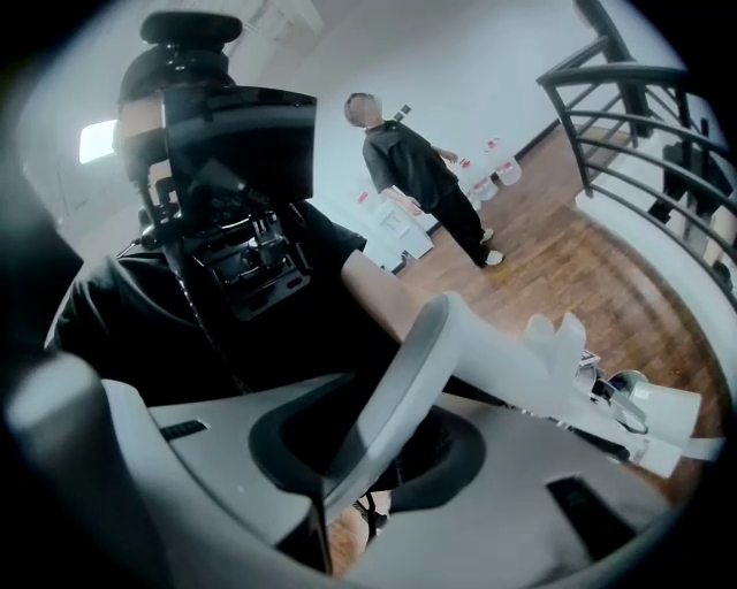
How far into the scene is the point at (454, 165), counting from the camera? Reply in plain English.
1.69 m from the camera.
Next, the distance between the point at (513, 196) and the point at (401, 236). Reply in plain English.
That's roughly 1.37 m.
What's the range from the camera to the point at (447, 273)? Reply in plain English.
Around 1.75 m.
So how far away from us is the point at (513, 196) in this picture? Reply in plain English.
It's roughly 1.37 m from the lens.
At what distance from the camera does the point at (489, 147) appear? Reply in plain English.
1.29 m or so.
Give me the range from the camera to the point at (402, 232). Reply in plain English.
Its depth is about 2.11 m.
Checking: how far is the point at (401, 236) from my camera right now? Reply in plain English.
I'd estimate 2.14 m.
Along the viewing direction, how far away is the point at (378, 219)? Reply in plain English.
The camera is 2.03 m from the point at (378, 219).
